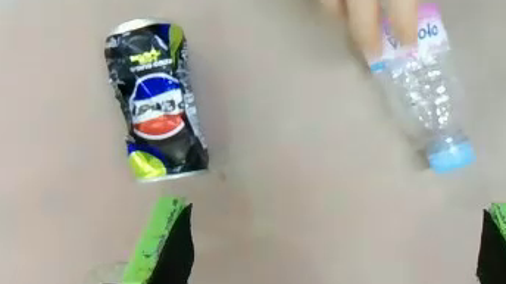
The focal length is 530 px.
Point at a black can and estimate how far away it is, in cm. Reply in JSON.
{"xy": [144, 52], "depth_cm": 34.5}
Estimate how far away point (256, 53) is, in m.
0.39
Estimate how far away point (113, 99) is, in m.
0.38
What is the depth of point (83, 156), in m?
0.38
